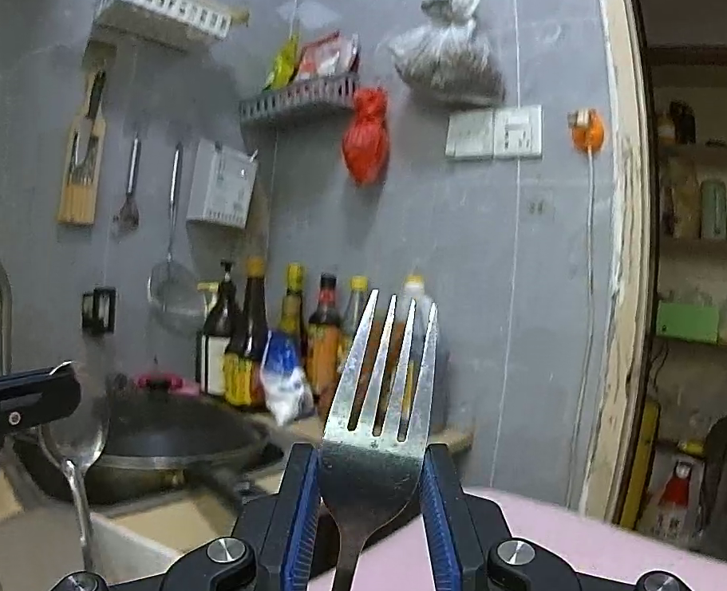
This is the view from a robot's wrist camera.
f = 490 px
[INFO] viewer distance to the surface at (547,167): 0.73 meters.
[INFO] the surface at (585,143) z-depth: 0.68 meters.
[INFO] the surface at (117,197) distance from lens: 0.81 meters.
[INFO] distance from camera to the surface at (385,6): 0.93 meters.
